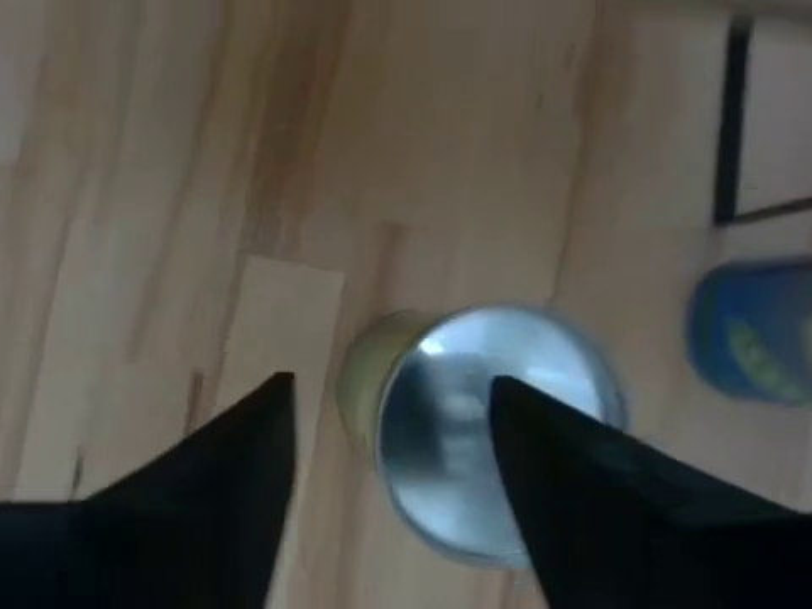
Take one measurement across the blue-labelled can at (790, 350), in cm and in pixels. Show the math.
Real span ≈ 5.6 cm
Edge pixels: (790, 261), (790, 403)
Span in the image = 403 − 261 = 142 px
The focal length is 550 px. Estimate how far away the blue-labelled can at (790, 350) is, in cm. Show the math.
Depth = focal length × real span / span in the image = 550 × 5.6 / 142 = 21.7 cm
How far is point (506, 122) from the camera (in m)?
0.24
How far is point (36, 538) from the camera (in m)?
0.04
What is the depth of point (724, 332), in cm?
23.0
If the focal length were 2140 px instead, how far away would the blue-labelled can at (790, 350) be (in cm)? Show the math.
Depth = focal length × real span / span in the image = 2140 × 5.6 / 142 = 84.4 cm
